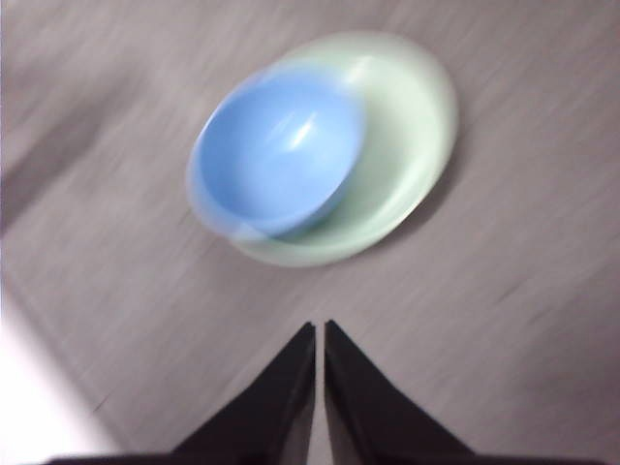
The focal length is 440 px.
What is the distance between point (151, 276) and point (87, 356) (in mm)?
81

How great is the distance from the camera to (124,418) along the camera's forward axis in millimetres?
336

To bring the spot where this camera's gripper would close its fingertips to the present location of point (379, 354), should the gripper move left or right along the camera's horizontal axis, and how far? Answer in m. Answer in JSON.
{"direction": "right", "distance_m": 0.042}

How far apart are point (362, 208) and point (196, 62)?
275 millimetres

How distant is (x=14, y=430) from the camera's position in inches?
13.84

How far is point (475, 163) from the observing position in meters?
0.348

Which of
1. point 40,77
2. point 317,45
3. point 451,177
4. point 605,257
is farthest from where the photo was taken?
point 40,77

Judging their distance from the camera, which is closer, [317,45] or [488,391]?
[488,391]

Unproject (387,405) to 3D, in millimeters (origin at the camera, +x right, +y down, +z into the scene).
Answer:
(13, 31, 79)

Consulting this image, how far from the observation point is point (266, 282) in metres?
0.354

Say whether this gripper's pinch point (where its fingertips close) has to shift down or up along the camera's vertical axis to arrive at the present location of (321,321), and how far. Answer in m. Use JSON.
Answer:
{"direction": "down", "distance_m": 0.038}

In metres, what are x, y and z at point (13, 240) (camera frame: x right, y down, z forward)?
(-0.307, 0.010, 0.441)

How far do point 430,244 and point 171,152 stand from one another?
269 mm

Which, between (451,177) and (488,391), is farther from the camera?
(451,177)

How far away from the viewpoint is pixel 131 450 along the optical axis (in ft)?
1.067

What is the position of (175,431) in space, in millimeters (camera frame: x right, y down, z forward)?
(-104, 148, 323)

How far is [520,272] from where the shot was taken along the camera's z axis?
0.305m

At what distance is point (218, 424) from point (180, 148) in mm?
398

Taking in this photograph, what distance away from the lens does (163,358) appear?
0.349m

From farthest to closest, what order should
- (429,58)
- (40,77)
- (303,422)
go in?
1. (40,77)
2. (429,58)
3. (303,422)

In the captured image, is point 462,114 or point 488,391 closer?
point 488,391

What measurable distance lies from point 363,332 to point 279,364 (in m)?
0.229

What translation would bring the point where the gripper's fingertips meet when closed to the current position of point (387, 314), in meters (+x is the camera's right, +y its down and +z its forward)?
(0.050, 0.031, 0.193)

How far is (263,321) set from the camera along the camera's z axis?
341mm

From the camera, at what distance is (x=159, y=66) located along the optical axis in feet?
1.617

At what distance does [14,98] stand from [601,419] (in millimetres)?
670

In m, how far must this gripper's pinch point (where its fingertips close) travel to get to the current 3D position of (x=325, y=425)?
0.202
